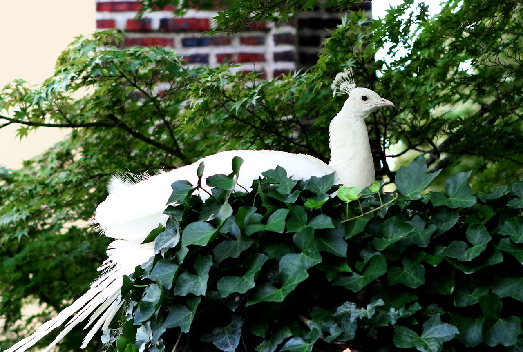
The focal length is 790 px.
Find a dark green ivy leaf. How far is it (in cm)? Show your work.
Pixel: (414, 178)
Opposite edges: (401, 193), (425, 163)
Apparent size = √((425 - 401)² + (193 - 163)²) = 38 px
Actual size ≈ 8.0 cm
Depth = focal length · actual size / apparent size = 790 · 8.0 / 38 = 166.3 cm
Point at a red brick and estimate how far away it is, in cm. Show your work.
Pixel: (184, 24)
Opposite edges: (160, 24), (209, 24)
Apparent size = 209 - 160 = 49 px
Actual size ≈ 19.5 cm
Depth = focal length · actual size / apparent size = 790 · 19.5 / 49 = 314.4 cm
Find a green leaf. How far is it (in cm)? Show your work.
Pixel: (427, 335)
Opposite edges: (394, 340), (457, 330)
Apparent size = √((457 - 394)² + (340 - 330)²) = 64 px
Actual size ≈ 12.5 cm
Depth = focal length · actual size / apparent size = 790 · 12.5 / 64 = 154.3 cm
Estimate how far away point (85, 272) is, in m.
2.840
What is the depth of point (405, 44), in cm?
228.5
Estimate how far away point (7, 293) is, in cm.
294.8
